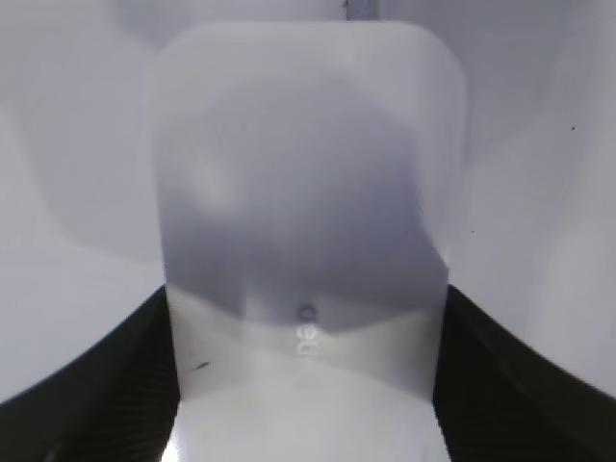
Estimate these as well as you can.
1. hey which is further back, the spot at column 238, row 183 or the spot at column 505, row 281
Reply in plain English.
The spot at column 505, row 281 is deeper.
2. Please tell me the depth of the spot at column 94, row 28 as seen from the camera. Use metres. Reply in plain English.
That's 0.179 m.
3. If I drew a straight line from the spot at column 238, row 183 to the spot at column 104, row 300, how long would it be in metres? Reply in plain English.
It comes to 0.133 m.
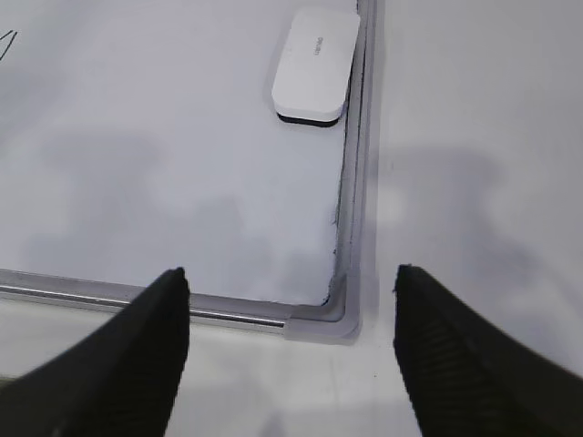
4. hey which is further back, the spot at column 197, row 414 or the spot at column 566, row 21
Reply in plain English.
The spot at column 566, row 21 is deeper.
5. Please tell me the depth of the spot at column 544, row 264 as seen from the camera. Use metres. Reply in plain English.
That's 0.320 m.
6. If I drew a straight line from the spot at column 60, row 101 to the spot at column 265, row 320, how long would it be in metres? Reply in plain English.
It comes to 0.280 m.
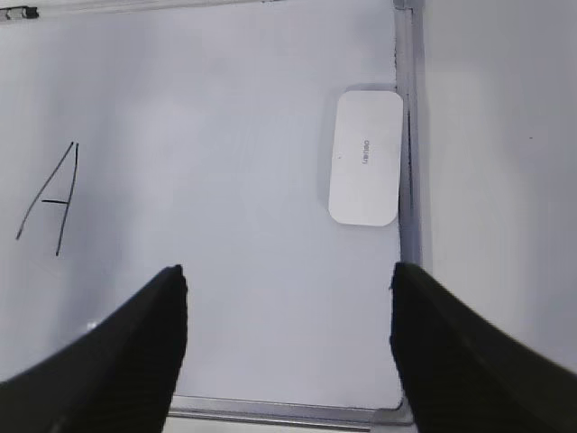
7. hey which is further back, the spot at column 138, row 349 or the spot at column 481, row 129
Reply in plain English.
The spot at column 481, row 129 is deeper.
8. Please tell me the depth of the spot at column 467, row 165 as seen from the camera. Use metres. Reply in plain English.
That's 0.423 m.
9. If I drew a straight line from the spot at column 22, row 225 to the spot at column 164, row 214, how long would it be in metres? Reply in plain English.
It comes to 0.161 m.
